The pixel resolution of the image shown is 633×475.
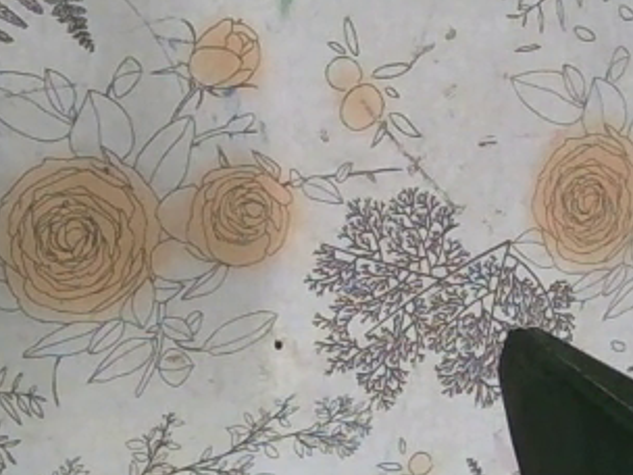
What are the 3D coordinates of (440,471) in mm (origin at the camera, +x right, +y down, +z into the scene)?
(35, 67, 259)

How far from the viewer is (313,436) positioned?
243 mm

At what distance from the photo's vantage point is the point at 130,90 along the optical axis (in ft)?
0.69

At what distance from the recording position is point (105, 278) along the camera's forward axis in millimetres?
216

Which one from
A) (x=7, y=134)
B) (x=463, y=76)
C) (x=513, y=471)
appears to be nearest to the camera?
(x=7, y=134)

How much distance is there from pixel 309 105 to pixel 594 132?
88 millimetres

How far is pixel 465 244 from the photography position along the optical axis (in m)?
0.25

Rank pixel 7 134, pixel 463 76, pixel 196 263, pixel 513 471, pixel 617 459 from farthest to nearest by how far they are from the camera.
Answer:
pixel 513 471 → pixel 463 76 → pixel 196 263 → pixel 7 134 → pixel 617 459

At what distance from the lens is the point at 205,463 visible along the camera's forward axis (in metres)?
0.23

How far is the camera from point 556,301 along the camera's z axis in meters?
0.27

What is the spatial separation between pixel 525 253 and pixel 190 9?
11.7cm

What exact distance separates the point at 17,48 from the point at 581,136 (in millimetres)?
157

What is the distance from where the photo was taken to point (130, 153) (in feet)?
0.70

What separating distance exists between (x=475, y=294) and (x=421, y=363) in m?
0.03

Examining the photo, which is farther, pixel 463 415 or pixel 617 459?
pixel 463 415

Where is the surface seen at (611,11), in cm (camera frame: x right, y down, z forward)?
(8.3, -6.4, 25.8)

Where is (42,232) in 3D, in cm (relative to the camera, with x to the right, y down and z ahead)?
(-6.5, -0.1, 20.9)

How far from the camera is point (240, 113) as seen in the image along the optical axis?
0.730 ft

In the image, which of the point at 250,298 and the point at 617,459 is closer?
the point at 617,459

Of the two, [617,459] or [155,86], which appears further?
[155,86]

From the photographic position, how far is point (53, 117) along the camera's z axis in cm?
20.6

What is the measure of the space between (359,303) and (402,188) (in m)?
0.03

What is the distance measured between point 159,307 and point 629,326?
0.14m
